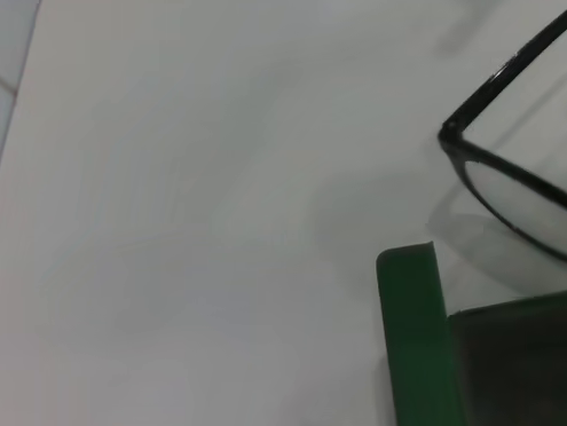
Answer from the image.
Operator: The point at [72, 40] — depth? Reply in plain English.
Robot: Roughly 0.41 m from the viewpoint.
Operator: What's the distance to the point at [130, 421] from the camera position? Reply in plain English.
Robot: 0.31 m.
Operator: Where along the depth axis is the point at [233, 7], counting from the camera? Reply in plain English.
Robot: Close to 0.36 m.
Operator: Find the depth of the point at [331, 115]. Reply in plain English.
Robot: Close to 0.31 m.
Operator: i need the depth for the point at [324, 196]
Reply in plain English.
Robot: It's about 0.30 m away.
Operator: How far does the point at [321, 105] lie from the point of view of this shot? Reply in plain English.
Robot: It's roughly 0.31 m from the lens.
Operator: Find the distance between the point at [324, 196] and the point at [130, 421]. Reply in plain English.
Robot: Roughly 0.13 m.
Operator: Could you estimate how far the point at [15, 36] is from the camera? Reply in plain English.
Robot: Looks like 0.42 m.
